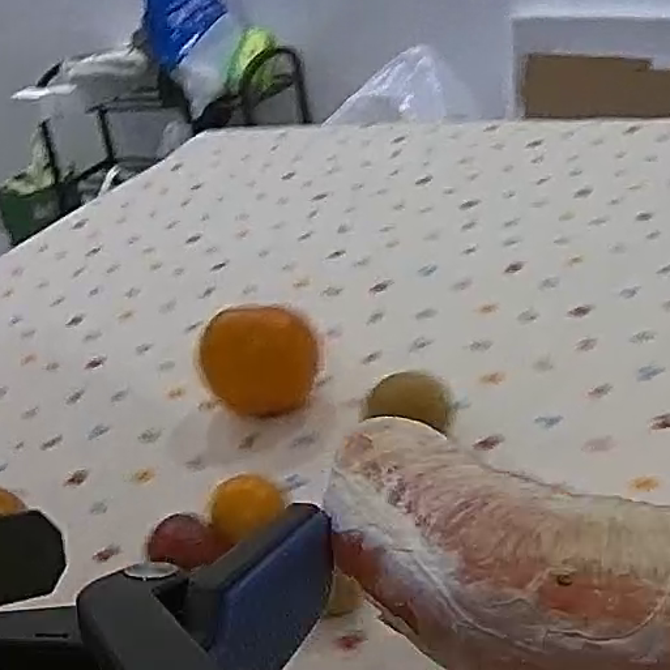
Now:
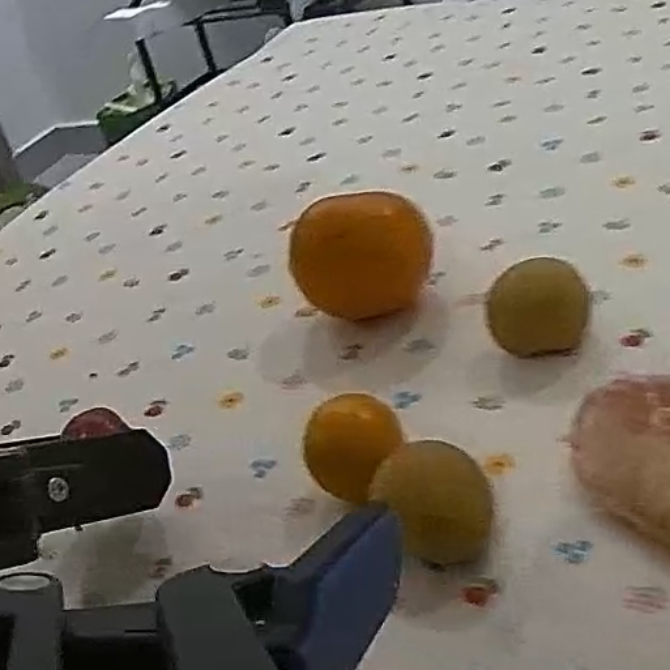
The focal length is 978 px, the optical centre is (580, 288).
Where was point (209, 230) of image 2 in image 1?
[122, 325]
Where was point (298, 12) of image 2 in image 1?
[198, 109]
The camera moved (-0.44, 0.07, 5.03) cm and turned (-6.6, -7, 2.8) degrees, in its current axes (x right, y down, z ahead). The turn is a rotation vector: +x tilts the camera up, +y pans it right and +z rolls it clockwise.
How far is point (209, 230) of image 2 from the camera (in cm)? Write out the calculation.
Match in image 1: (122, 325)
Lens distortion: too large to triangulate
Estimated depth ≈ 36.2 cm
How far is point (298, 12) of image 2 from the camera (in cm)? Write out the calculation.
Match in image 1: (198, 109)
Lens distortion: too large to triangulate
Estimated depth ≈ 179.6 cm
